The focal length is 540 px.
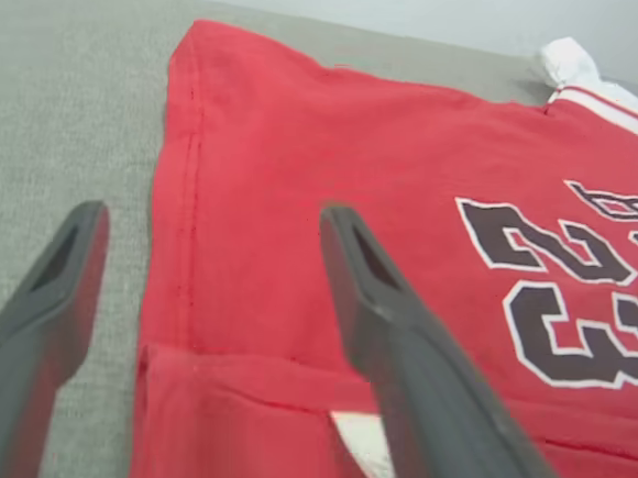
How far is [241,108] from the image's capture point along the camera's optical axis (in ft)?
0.847

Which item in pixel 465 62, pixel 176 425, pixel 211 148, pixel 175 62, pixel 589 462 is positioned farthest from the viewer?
pixel 465 62

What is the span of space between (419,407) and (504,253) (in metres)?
0.199

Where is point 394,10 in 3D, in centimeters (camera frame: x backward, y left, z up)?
(-66.2, -9.4, 28.2)

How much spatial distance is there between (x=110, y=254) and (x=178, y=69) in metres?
0.131

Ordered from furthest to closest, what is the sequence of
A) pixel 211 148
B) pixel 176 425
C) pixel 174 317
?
pixel 211 148 → pixel 174 317 → pixel 176 425

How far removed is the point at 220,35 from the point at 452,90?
16.3 centimetres

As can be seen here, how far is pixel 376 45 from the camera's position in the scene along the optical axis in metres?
0.414

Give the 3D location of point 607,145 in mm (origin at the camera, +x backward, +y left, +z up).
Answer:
(-380, -181, 62)

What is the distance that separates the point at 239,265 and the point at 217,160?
0.180 ft

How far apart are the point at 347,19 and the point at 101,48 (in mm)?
438

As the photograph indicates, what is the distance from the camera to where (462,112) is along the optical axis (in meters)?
0.355

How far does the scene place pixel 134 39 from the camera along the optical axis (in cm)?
29.8

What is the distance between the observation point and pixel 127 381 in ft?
0.545

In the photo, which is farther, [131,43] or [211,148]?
[131,43]

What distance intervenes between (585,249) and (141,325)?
21.8 centimetres

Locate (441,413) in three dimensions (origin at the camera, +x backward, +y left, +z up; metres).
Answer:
(-0.075, -0.015, -0.021)

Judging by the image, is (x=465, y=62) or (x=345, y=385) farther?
(x=465, y=62)

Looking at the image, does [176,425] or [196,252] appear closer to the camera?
[176,425]

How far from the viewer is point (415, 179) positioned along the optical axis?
0.278m

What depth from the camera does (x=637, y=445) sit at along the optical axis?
222mm

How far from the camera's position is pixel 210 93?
10.34 inches

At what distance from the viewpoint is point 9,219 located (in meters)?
0.182
